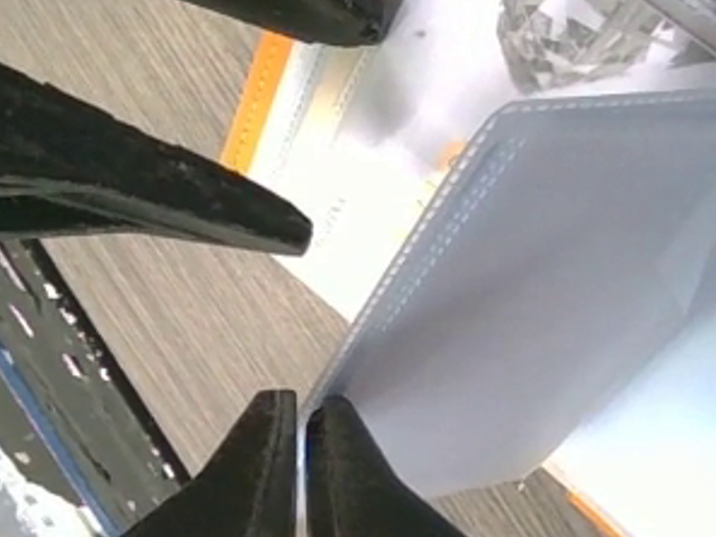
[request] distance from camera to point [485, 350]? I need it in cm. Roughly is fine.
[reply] Looks like 15 centimeters.
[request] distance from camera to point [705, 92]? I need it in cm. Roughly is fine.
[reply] Looks like 13 centimeters.
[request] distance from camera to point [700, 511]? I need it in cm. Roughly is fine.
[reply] Looks like 18 centimeters.
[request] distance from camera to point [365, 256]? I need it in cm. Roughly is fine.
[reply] Looks like 20 centimeters.
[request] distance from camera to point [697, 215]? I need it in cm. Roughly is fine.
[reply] Looks like 14 centimeters.
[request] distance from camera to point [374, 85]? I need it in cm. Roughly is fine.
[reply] Looks like 18 centimeters.
